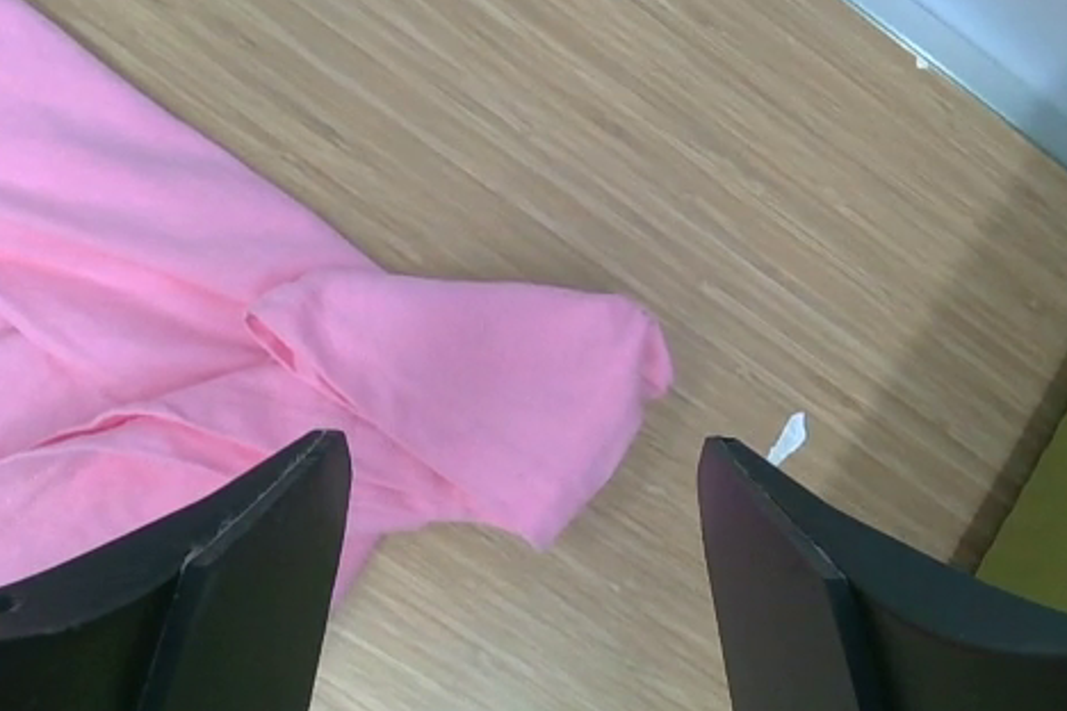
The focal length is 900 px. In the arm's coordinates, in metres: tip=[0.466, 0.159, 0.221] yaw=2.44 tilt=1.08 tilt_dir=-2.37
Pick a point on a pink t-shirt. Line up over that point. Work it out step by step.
Pink t-shirt: pixel (71, 315)
Going straight down, the gripper lands at: (430, 489)
Offset right in the image ≈ -0.130 m
Offset up in the image ≈ 0.060 m
Image right, in the arm's axes = (cos(yaw), sin(yaw)) = (cos(2.44), sin(2.44)) = (-0.764, 0.645)
Image up, in the arm's axes = (-sin(yaw), cos(yaw)) = (-0.645, -0.764)
Move = offset right × image right + offset up × image up = -0.130 × (-0.764, 0.645) + 0.060 × (-0.645, -0.764) = (0.061, -0.130) m
Goal = tip + move = (0.466, 0.159) + (0.061, -0.130) = (0.527, 0.029) m
Length of the move = √(0.061² + (-0.130)²) = 0.144 m
Already lined up (within 0.02 m)? 0.144 ≥ 0.02, so no
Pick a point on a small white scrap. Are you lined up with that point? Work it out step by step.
Small white scrap: pixel (792, 438)
Going straight down, the gripper lands at: (430, 489)
Offset right in the image ≈ 0.152 m
Offset up in the image ≈ 0.024 m
Image right, in the arm's axes = (cos(yaw), sin(yaw)) = (cos(2.44), sin(2.44)) = (-0.764, 0.645)
Image up, in the arm's axes = (-sin(yaw), cos(yaw)) = (-0.645, -0.764)
Move = offset right × image right + offset up × image up = 0.152 × (-0.764, 0.645) + 0.024 × (-0.645, -0.764) = (-0.132, 0.080) m
Goal = tip + move = (0.466, 0.159) + (-0.132, 0.080) = (0.334, 0.239) m
Length of the move = √((-0.132)² + 0.080²) = 0.154 m
Lined up (within 0.02 m)? 0.154 ≥ 0.02, so no
